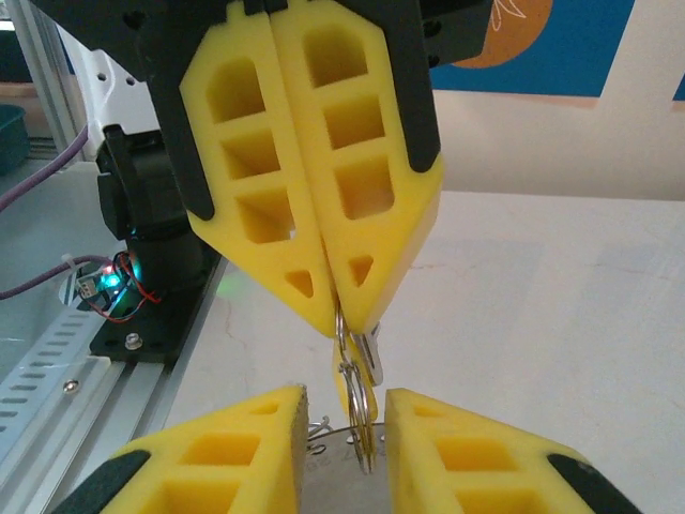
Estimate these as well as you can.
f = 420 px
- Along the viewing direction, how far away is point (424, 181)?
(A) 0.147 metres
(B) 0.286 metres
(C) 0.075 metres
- C
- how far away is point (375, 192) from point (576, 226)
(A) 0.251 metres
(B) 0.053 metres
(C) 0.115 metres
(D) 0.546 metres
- D
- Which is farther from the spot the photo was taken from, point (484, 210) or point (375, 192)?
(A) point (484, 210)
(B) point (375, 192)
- A
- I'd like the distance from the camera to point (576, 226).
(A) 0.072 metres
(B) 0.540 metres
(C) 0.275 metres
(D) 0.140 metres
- B
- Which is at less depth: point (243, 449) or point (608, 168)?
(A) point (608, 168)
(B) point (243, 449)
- B
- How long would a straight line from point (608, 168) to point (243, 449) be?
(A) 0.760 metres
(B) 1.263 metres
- A
